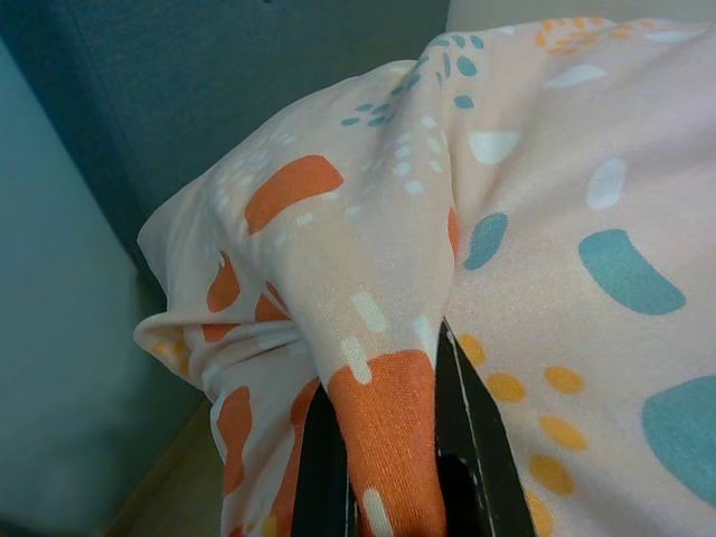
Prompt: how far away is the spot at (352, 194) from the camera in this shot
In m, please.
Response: 0.105 m, roughly.

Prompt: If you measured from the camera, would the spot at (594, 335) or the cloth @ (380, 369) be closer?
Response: The cloth @ (380, 369) is nearer the lens.

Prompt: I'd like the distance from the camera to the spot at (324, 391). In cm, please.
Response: The spot at (324, 391) sits about 7.6 cm away.

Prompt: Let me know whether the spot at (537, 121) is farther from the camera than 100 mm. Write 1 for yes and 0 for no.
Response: 1

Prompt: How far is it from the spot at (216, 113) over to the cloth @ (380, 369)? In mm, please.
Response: That's roughly 406 mm.

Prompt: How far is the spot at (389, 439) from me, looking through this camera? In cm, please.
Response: About 6.5 cm.

